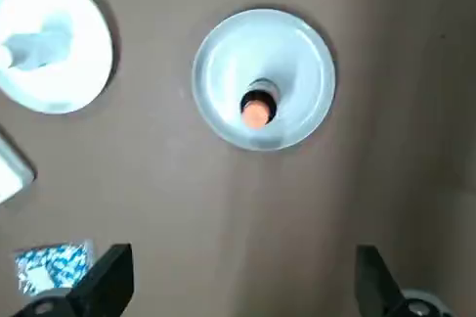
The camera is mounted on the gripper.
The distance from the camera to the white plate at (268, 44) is 49.0 cm.
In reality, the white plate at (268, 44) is 18.5 cm wide.
